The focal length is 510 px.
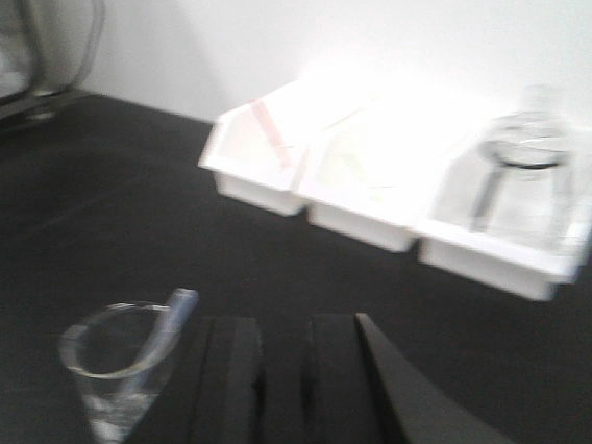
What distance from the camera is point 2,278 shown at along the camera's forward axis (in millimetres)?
605

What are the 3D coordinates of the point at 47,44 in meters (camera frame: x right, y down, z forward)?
(-0.495, -0.355, 1.017)

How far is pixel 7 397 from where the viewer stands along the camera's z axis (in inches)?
17.91

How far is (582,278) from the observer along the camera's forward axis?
56.7 cm

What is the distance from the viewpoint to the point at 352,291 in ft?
1.841

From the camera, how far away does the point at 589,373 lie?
46.1cm

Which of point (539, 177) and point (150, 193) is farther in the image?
point (150, 193)

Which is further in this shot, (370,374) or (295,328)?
(295,328)

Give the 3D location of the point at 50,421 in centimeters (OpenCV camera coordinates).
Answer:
(-20.6, 16.8, 43.3)

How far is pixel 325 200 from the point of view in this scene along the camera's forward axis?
2.040 ft

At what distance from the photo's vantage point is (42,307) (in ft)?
1.828

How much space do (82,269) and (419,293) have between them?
39.1cm

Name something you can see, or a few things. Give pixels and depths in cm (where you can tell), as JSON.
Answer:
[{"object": "dropper", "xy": [164, 326], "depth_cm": 39.5}, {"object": "beaker", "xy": [117, 368]}]

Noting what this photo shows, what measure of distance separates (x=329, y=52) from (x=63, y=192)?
1.518 ft

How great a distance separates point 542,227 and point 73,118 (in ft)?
2.975

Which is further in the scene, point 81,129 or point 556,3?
point 81,129

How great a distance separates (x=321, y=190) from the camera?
2.066 feet

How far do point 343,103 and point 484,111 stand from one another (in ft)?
0.686
